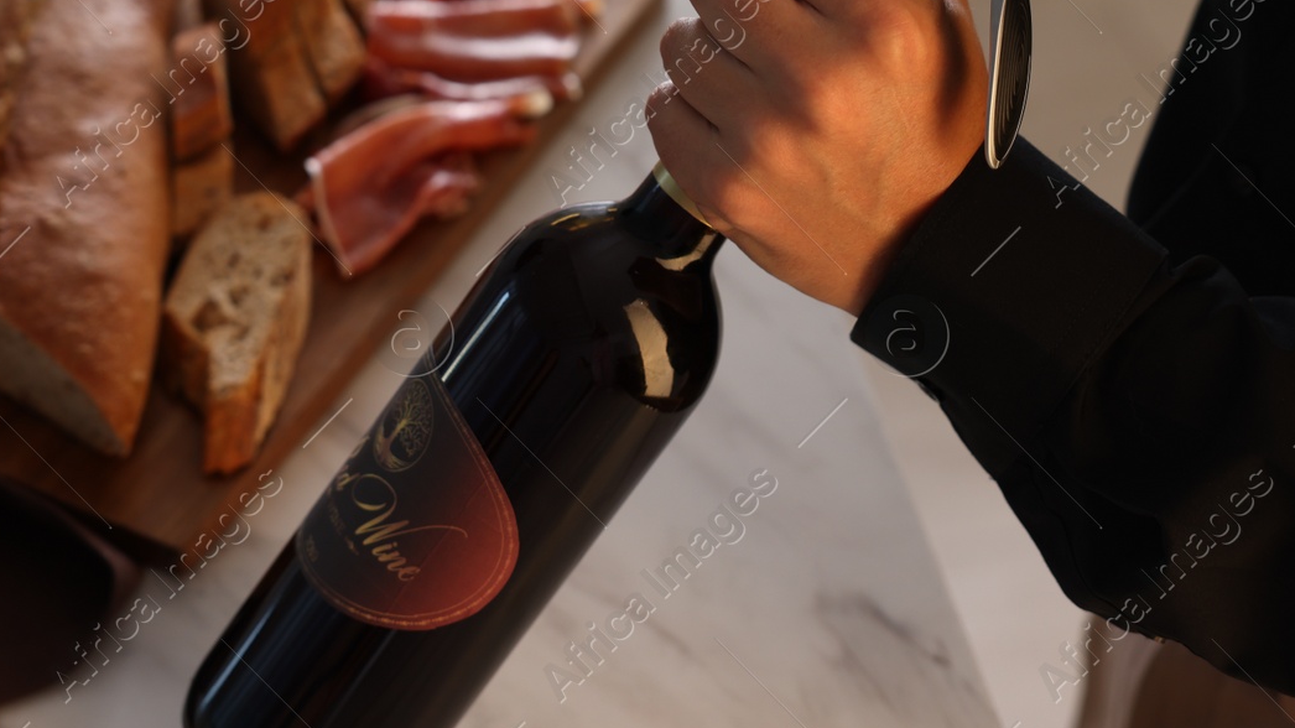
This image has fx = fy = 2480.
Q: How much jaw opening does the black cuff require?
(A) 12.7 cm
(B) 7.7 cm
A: B
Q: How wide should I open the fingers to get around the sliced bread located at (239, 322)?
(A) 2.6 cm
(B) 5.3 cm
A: B
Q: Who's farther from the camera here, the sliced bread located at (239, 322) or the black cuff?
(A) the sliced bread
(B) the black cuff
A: A
